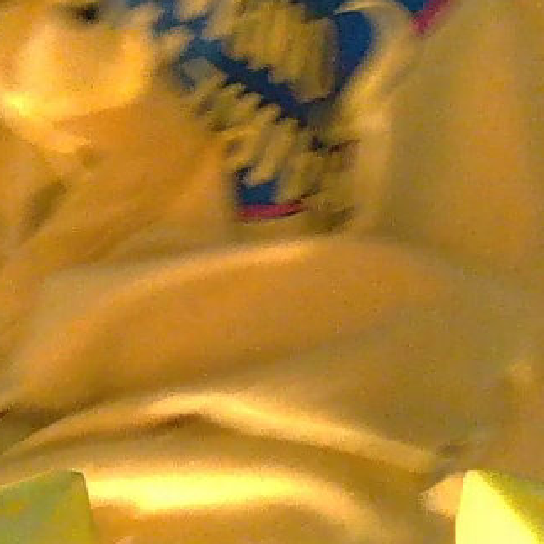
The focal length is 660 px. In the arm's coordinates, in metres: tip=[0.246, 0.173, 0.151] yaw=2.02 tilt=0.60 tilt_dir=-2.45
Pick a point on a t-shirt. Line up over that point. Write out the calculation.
T-shirt: at (261, 337)
Spot straight below the gripper: (316, 439)
Offset right in the picture ~ -0.015 m
Offset up in the picture ~ 0.024 m
Picture right, in the arm's axes = (cos(yaw), sin(yaw)) = (cos(2.02), sin(2.02)) = (-0.434, 0.901)
Picture up, in the arm's axes = (-sin(yaw), cos(yaw)) = (-0.901, -0.434)
Move = offset right * picture right + offset up * picture up = -0.015 * (-0.434, 0.901) + 0.024 * (-0.901, -0.434) = (-0.015, -0.024) m
Goal = tip + move = (0.246, 0.173) + (-0.015, -0.024) = (0.231, 0.149) m
Length of the move = sqrt((-0.015)**2 + (-0.024)**2) = 0.028 m
Lined up already (within 0.02 m)? 0.028 >= 0.02, so no
